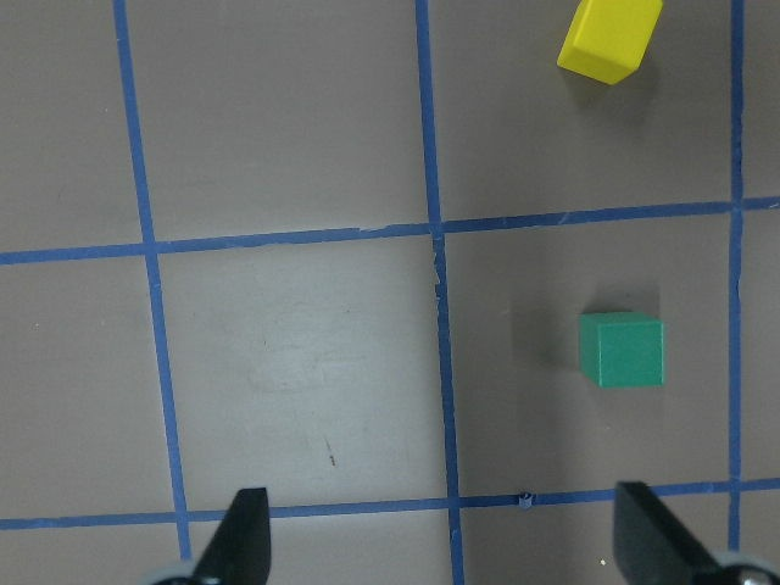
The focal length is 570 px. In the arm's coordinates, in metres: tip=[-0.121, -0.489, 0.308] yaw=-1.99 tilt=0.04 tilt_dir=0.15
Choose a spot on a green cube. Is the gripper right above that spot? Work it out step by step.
Green cube: pixel (622, 344)
Where the gripper would land: (419, 334)
Gap right in the picture ≈ 0.149 m
Gap up in the picture ≈ -0.003 m
Picture right, in the arm's axes = (cos(yaw), sin(yaw)) = (cos(-1.99), sin(-1.99)) = (-0.407, -0.913)
Picture up, in the arm's axes = (-sin(yaw), cos(yaw)) = (0.913, -0.407)
Move = gap right × picture right + gap up × picture up = 0.149 × (-0.407, -0.913) + (-0.003) × (0.913, -0.407) = (-0.063, -0.135) m
Target = tip + move = (-0.121, -0.489) + (-0.063, -0.135) = (-0.184, -0.624) m
Length of the move = √((-0.063)² + (-0.135)²) = 0.149 m
Lined up (within 0.02 m)? 0.149 ≥ 0.02, so no
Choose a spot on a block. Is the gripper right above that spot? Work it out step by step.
Block: pixel (611, 31)
Where the gripper would land: (419, 334)
Gap right in the picture ≈ 0.136 m
Gap up in the picture ≈ 0.220 m
Picture right, in the arm's axes = (cos(yaw), sin(yaw)) = (cos(-1.99), sin(-1.99)) = (-0.407, -0.913)
Picture up, in the arm's axes = (-sin(yaw), cos(yaw)) = (0.913, -0.407)
Move = gap right × picture right + gap up × picture up = 0.136 × (-0.407, -0.913) + 0.220 × (0.913, -0.407) = (0.146, -0.214) m
Target = tip + move = (-0.121, -0.489) + (0.146, -0.214) = (0.025, -0.703) m
Length of the move = √(0.146² + (-0.214)²) = 0.259 m
Lined up (within 0.02 m)? 0.259 ≥ 0.02, so no
